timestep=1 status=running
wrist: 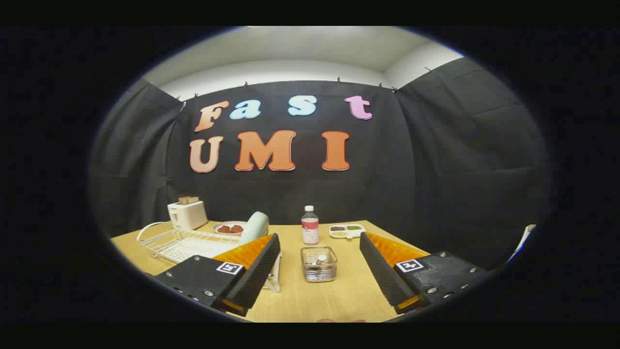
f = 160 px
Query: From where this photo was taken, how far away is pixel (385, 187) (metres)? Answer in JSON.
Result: {"estimate_m": 0.857}
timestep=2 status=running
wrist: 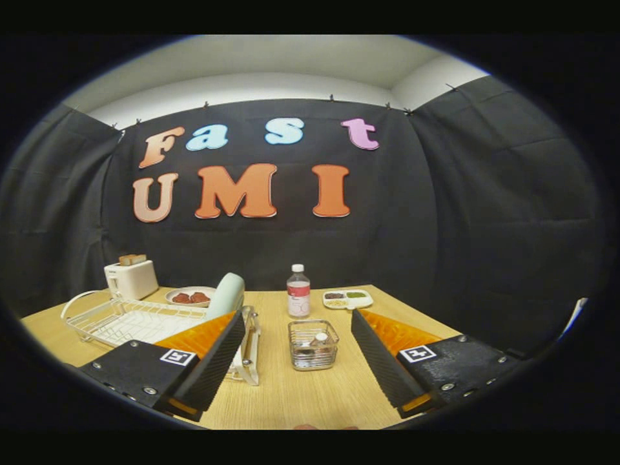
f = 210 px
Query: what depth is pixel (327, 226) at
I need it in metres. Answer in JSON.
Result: {"estimate_m": 0.850}
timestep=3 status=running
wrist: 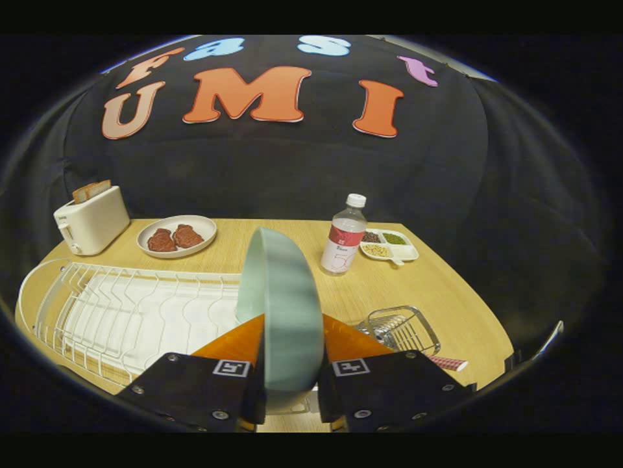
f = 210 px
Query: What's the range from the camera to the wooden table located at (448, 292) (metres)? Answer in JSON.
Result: {"estimate_m": 0.386}
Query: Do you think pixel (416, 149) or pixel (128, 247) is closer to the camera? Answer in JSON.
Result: {"estimate": "pixel (128, 247)"}
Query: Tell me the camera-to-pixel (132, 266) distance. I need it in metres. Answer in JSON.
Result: {"estimate_m": 0.308}
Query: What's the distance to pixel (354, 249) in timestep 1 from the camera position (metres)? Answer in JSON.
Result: {"estimate_m": 0.477}
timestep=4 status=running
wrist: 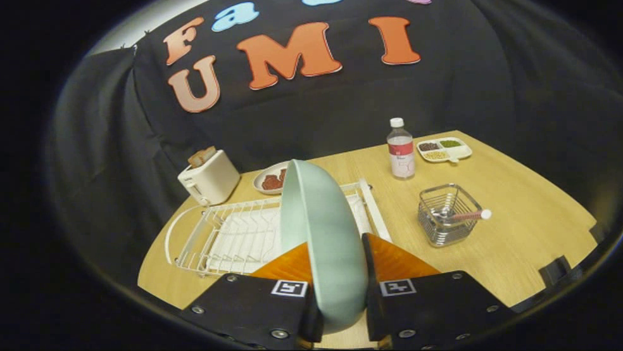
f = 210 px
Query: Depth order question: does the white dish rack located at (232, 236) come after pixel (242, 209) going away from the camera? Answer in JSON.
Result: {"estimate": false}
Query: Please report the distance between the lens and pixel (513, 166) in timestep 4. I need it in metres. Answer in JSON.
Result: {"estimate_m": 0.354}
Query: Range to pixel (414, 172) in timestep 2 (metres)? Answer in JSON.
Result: {"estimate_m": 0.862}
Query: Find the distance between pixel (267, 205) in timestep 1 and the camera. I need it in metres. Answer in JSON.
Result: {"estimate_m": 0.838}
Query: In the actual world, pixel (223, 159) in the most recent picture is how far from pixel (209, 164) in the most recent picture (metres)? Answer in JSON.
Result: {"estimate_m": 0.096}
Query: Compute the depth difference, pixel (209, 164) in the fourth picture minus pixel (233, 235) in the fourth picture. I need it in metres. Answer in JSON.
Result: {"estimate_m": 0.138}
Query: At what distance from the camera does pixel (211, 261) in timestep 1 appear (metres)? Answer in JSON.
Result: {"estimate_m": 0.069}
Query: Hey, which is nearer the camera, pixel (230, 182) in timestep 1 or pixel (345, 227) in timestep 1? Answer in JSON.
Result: {"estimate": "pixel (345, 227) in timestep 1"}
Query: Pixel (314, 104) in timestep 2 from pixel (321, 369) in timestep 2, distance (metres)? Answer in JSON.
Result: {"estimate_m": 1.140}
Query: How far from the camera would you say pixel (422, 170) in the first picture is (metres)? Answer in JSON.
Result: {"estimate_m": 0.791}
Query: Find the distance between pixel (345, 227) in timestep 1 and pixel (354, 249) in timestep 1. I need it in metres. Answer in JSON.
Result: {"estimate_m": 0.220}
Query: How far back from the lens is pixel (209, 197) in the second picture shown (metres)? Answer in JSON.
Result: {"estimate_m": 0.811}
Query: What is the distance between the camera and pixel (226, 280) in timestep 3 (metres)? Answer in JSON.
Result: {"estimate_m": 0.326}
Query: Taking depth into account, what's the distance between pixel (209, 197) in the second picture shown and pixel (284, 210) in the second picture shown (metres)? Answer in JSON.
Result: {"estimate_m": 0.328}
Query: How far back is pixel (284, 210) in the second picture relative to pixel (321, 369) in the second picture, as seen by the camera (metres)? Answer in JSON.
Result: {"estimate_m": 0.547}
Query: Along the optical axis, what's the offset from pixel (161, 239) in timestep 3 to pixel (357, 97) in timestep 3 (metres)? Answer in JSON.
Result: {"estimate_m": 0.087}
